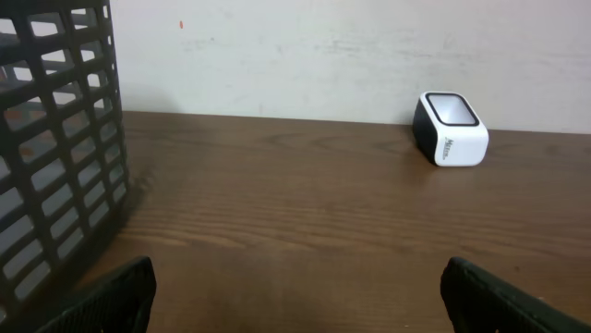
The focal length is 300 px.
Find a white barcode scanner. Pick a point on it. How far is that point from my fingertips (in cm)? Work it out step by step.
Where the fingertips would meet: at (294, 273), depth ≈ 9.5 cm
White barcode scanner: at (450, 132), depth ≈ 45.5 cm
Forward = object depth − fingertip depth = 45.5 − 9.5 = 36.0 cm
Right of the fingertips ≈ 23.3 cm
Down from the fingertips ≈ -8.6 cm
Distance = √(forward² + right² + down²) = √(36.0² + 23.3² + (-8.6)²) = 43.7 cm
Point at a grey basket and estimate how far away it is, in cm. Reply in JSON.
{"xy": [65, 185], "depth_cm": 23.9}
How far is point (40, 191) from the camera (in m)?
0.206
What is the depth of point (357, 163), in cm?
47.7
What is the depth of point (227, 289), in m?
0.272
